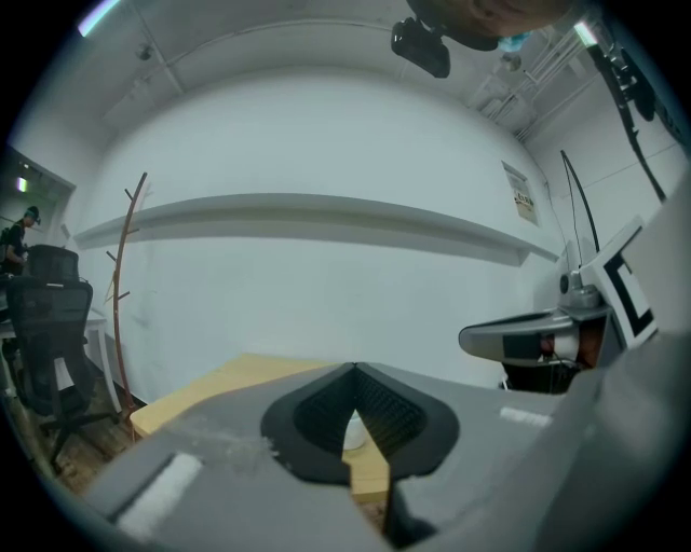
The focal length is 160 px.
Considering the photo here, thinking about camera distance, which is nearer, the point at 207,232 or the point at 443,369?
the point at 207,232

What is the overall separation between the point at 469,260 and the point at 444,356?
1.942 ft

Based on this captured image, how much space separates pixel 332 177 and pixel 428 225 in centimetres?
57.5

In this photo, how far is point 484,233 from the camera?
0.806 m

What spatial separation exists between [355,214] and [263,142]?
62.6 cm

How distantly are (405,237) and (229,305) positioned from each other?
38.05 inches

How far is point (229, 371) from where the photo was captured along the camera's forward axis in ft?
1.540

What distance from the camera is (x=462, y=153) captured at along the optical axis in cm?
77.8

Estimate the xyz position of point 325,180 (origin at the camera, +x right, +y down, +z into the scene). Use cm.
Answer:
(-9.7, -43.2, 65.2)

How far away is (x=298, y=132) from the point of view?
0.671 metres

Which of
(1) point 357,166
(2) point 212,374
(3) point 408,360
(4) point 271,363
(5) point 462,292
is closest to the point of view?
(2) point 212,374

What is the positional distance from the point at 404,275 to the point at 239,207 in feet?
3.041

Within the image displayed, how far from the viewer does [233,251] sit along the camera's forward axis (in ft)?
2.377

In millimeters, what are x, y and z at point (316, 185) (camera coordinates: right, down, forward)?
(-133, -401, 645)

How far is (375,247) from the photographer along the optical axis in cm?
80.2

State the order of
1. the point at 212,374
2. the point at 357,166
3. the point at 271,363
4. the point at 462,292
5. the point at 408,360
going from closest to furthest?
the point at 212,374 < the point at 271,363 < the point at 357,166 < the point at 408,360 < the point at 462,292

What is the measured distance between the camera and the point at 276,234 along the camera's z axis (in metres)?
0.758

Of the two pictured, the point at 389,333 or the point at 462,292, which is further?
the point at 462,292

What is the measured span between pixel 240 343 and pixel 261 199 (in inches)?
27.47

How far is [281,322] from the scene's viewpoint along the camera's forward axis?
71.8cm

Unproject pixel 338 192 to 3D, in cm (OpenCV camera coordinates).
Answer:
(-3.9, -36.9, 65.1)

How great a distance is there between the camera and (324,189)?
0.646 meters
